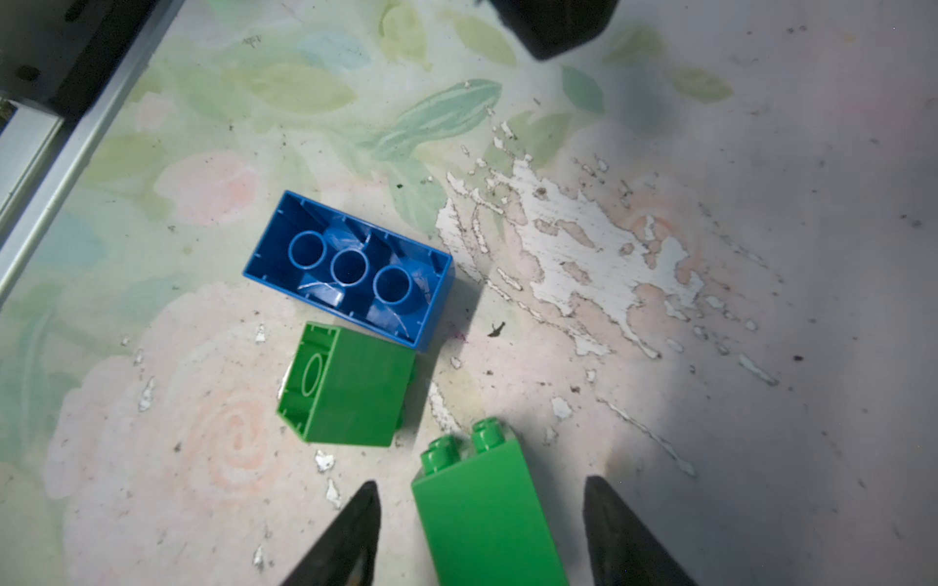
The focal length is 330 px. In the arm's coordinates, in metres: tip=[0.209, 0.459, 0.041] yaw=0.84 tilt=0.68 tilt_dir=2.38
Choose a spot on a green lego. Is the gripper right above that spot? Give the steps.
Green lego: pixel (490, 542)
Where the gripper would land: (473, 494)
Offset right in the picture ≈ 0.004 m
Offset up in the picture ≈ -0.009 m
Picture right, in the arm's axes = (cos(yaw), sin(yaw)) = (cos(0.84), sin(0.84)) = (0.667, 0.745)
Picture up, in the arm's axes = (-sin(yaw), cos(yaw)) = (-0.745, 0.667)
Move = offset right × picture right + offset up × picture up = 0.004 × (0.667, 0.745) + (-0.009) × (-0.745, 0.667) = (0.009, -0.003) m
New position = tip + move = (0.209, 0.459) + (0.009, -0.003) = (0.218, 0.456) m
Distance to move = √(0.009² + (-0.003)²) = 0.009 m
Lined up (within 0.02 m)? 0.009 < 0.02, so yes
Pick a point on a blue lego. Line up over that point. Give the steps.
Blue lego: pixel (350, 267)
Where the gripper would land: (473, 494)
Offset right in the picture ≈ -0.043 m
Offset up in the picture ≈ 0.068 m
Picture right, in the arm's axes = (cos(yaw), sin(yaw)) = (cos(0.84), sin(0.84)) = (0.667, 0.745)
Picture up, in the arm's axes = (-sin(yaw), cos(yaw)) = (-0.745, 0.667)
Move = offset right × picture right + offset up × picture up = -0.043 × (0.667, 0.745) + 0.068 × (-0.745, 0.667) = (-0.079, 0.013) m
New position = tip + move = (0.209, 0.459) + (-0.079, 0.013) = (0.130, 0.472) m
Distance to move = √((-0.079)² + 0.013²) = 0.080 m
Already lined up (within 0.02 m)? 0.080 ≥ 0.02, so no
